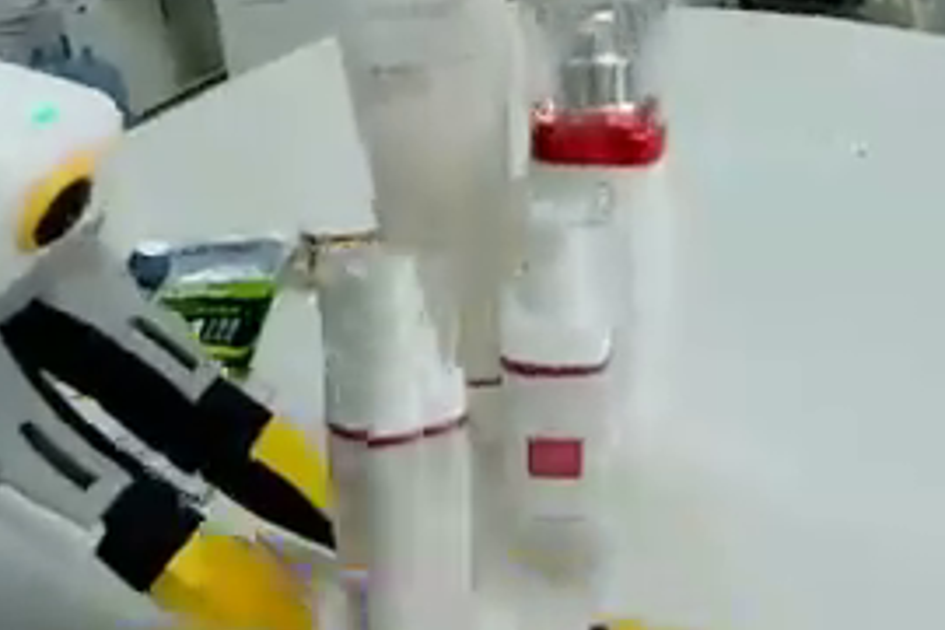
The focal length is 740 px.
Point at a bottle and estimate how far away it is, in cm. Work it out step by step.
Position in the image: (558, 365)
Endpoints: (502, 388), (610, 388)
Span in the image = 610 − 502 = 108 px
Real span ≈ 2.7 cm
Depth = focal length × real span / span in the image = 740 × 2.7 / 108 = 18.5 cm
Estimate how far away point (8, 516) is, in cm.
26.4
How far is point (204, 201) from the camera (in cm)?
52.6
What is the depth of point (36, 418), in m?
0.18
